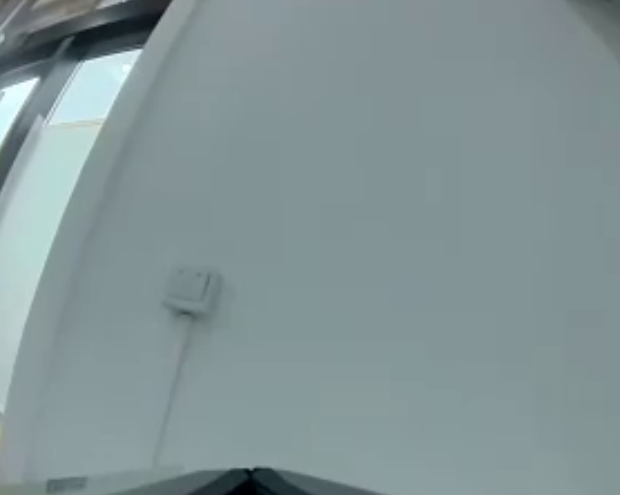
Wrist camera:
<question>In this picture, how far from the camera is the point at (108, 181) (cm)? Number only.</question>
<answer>68.4</answer>
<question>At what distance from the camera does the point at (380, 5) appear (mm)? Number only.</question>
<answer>835</answer>
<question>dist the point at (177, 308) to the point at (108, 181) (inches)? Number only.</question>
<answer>14.7</answer>
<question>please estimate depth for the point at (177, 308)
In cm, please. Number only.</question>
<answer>54.6</answer>
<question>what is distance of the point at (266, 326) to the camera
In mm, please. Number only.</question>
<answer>544</answer>
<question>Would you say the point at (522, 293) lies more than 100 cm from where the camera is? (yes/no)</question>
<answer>No</answer>
